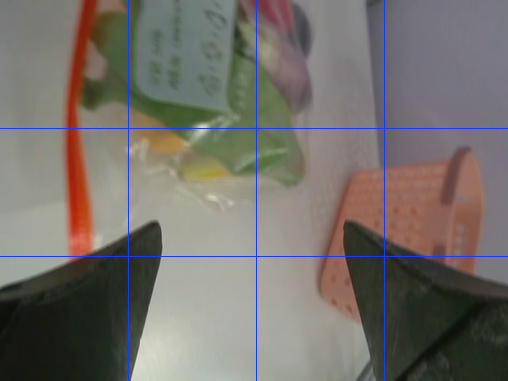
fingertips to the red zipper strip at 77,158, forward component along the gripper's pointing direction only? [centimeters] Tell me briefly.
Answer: 3.7cm or so.
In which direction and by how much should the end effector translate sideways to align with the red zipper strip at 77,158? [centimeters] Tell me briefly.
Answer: About 9.3cm to the left, I think.
